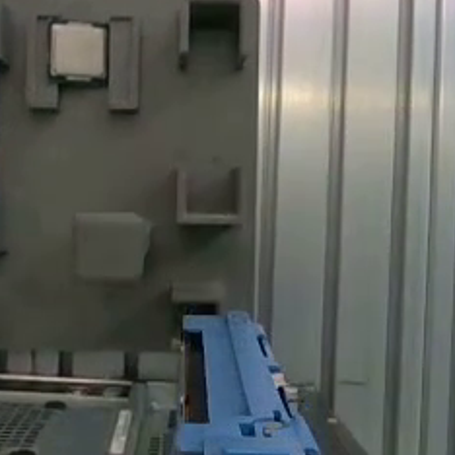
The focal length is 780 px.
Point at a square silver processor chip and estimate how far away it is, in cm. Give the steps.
Location: (76, 45)
Opposite edges: (77, 24), (77, 80)
Size in pixels = 80 - 24 = 56 px
True size ≈ 3.3 cm
Depth = focal length × true size / size in pixels = 780 × 3.3 / 56 = 46.0 cm
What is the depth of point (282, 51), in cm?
47.0
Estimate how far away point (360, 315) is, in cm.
47.0
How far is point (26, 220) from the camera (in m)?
0.459
